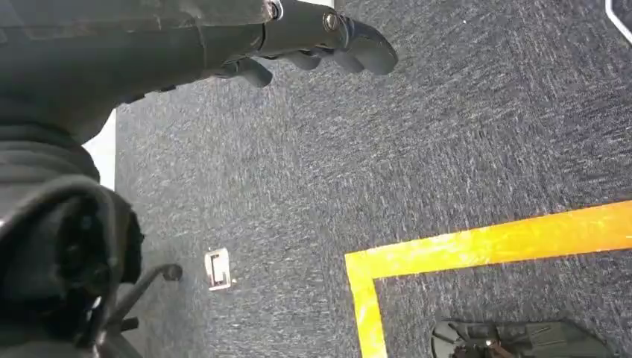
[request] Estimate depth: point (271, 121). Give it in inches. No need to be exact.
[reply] About 33 in.
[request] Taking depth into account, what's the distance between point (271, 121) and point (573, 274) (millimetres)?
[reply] Close to 686 mm.
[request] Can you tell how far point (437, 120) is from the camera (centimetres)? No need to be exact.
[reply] It's 57 cm away.
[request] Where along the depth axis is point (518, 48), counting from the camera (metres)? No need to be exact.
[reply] About 0.50 m.
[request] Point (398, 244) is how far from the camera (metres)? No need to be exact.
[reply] 0.61 m, roughly.
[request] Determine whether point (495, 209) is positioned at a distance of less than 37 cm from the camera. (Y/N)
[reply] N
